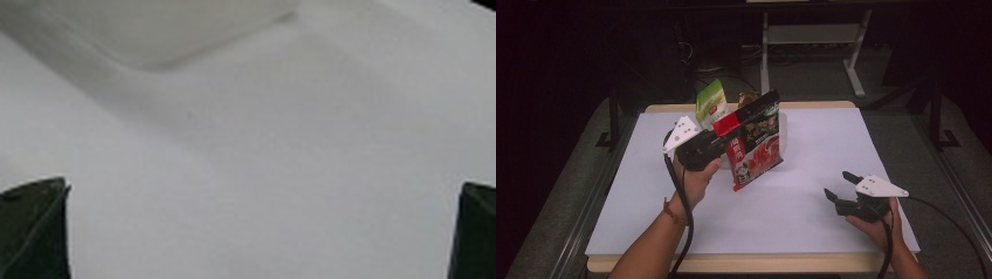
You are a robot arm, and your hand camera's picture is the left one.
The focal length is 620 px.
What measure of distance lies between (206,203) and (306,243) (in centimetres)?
3.8

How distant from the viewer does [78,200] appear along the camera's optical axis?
208 millimetres

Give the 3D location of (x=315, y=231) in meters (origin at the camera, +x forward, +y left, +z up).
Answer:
(0.222, -0.023, -0.033)

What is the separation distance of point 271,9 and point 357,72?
54 millimetres

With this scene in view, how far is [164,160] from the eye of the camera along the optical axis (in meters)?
0.233

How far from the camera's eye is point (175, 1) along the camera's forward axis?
253mm

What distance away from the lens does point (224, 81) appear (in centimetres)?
28.4

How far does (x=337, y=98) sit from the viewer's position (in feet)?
0.961

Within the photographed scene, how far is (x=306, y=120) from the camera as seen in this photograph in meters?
0.274

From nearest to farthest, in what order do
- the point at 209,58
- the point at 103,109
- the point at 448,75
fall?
the point at 103,109
the point at 209,58
the point at 448,75

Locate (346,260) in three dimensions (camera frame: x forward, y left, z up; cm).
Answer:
(21.3, -3.3, -4.2)

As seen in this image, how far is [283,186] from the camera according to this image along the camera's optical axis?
0.777 feet

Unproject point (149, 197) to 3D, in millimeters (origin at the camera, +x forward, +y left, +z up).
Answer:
(216, 35, -21)

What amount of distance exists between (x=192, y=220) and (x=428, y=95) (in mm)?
156

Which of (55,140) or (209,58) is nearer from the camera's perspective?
(55,140)

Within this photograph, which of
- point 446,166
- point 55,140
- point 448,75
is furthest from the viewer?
point 448,75

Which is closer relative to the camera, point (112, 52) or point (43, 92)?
point (43, 92)

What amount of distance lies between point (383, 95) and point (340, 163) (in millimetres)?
64

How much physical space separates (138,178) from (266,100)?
0.080 meters

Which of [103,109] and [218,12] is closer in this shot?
[103,109]

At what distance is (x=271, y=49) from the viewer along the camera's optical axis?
0.316m

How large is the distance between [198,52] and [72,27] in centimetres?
6.0

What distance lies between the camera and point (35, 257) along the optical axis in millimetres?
80
